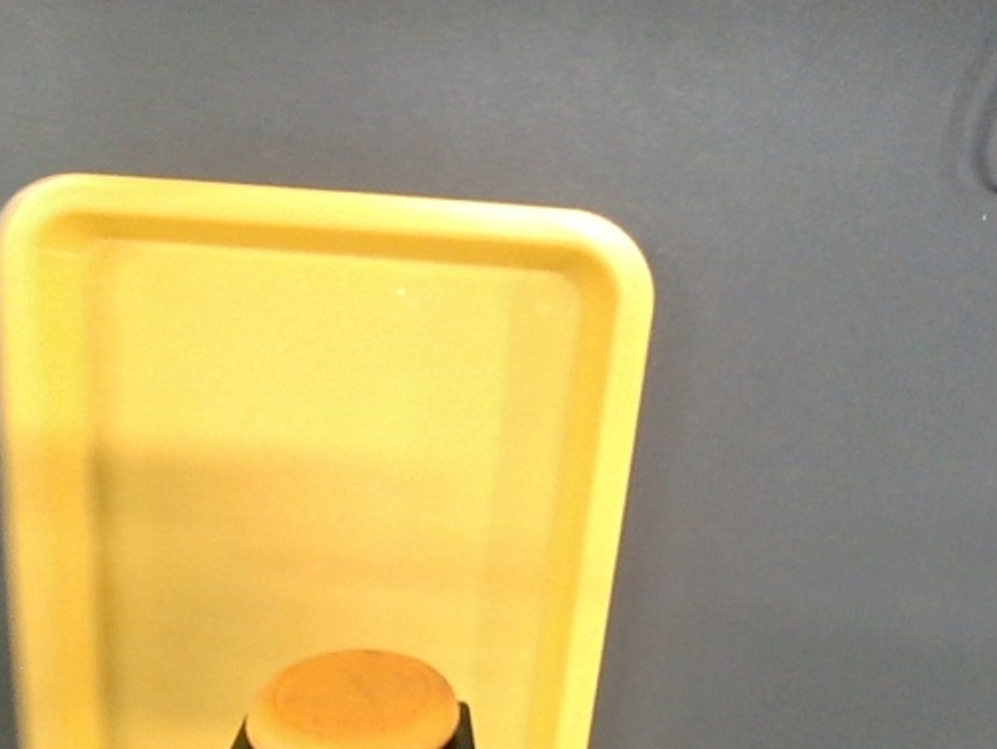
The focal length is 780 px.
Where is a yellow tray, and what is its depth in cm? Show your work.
Position in the image: (305, 421)
Endpoints: (4, 495), (617, 536)
Size in pixels = √((617 - 4)² + (536 - 495)²) = 614 px
Real size ≈ 26.7 cm
Depth = focal length · real size / size in pixels = 780 · 26.7 / 614 = 33.9 cm
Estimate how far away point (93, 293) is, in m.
0.336
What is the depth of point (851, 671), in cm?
37.1
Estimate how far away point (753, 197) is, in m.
0.319
